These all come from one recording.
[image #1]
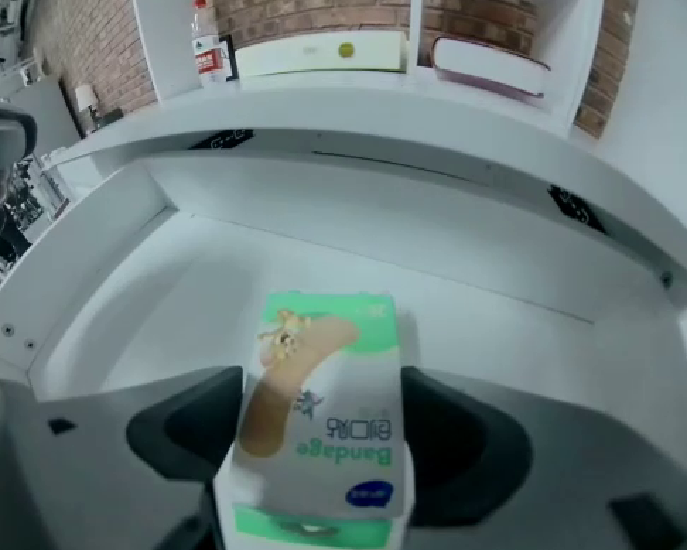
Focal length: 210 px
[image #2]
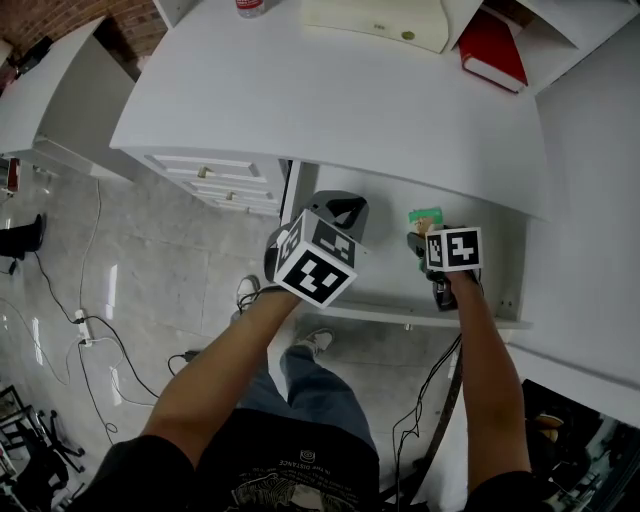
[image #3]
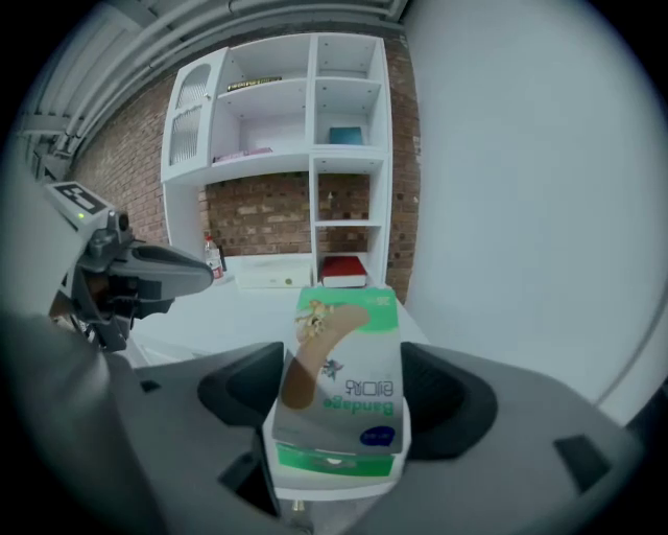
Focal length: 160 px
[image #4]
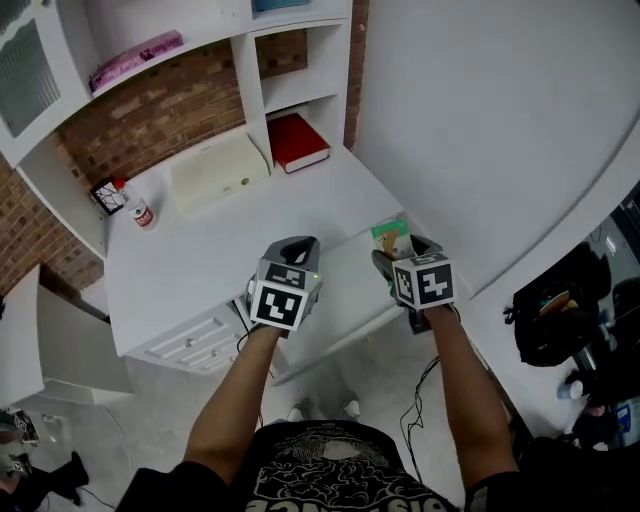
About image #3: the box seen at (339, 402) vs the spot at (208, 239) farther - the spot at (208, 239)
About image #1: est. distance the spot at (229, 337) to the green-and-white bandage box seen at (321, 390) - 8.2 cm
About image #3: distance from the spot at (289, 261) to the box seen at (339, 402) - 73.8 cm
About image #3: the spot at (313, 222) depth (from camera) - 56.4 cm
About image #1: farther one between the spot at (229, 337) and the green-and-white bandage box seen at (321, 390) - the spot at (229, 337)
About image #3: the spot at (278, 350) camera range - 7.9 cm
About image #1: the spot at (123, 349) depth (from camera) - 11.3 cm
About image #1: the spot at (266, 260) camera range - 17.5 cm
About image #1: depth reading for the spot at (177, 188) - 19.4 cm
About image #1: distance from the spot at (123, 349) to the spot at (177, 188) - 18.4 cm
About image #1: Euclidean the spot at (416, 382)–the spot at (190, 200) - 27.2 cm
